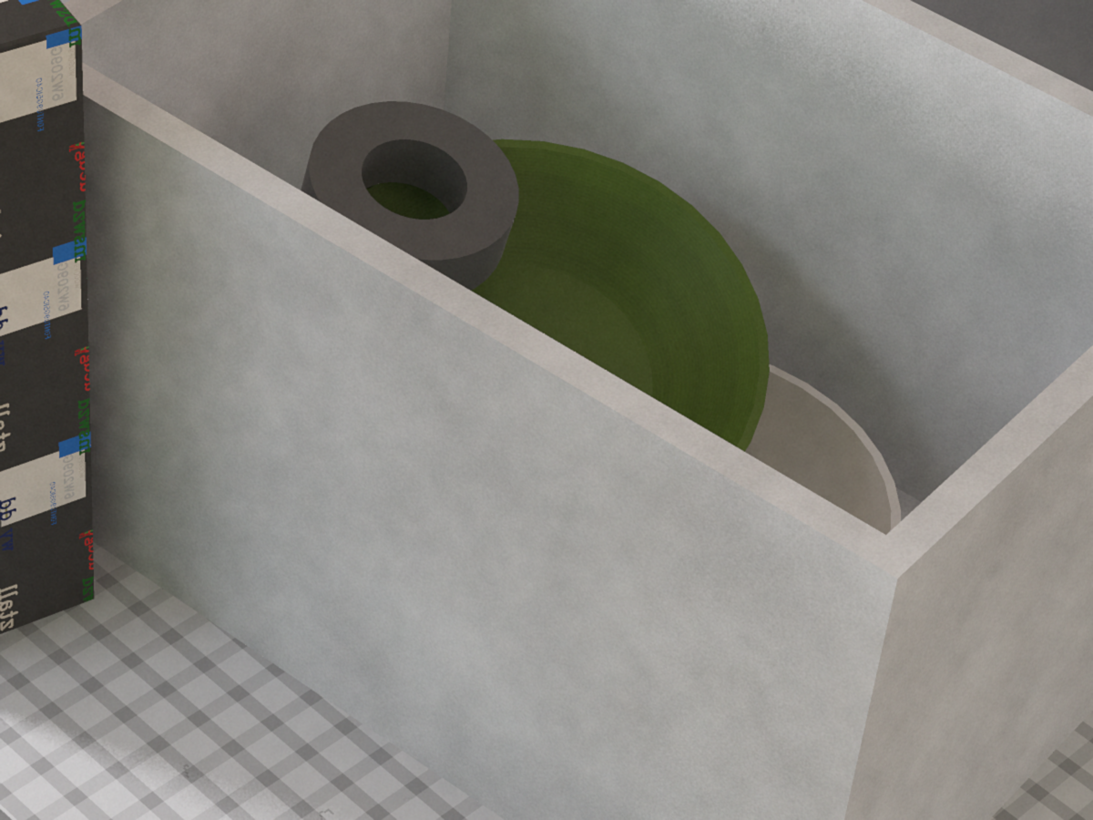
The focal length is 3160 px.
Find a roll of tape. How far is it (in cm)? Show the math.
Pixel: (429, 166)
Endpoints: (328, 123), (510, 230)
Span in pixels = √((510 - 328)² + (230 - 123)²) = 211 px
Actual span ≈ 6.4 cm
Depth = focal length × actual span / span in pixels = 3160 × 6.4 / 211 = 95.8 cm
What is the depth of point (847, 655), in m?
0.766
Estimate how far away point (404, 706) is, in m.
0.901
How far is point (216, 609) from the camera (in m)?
0.940
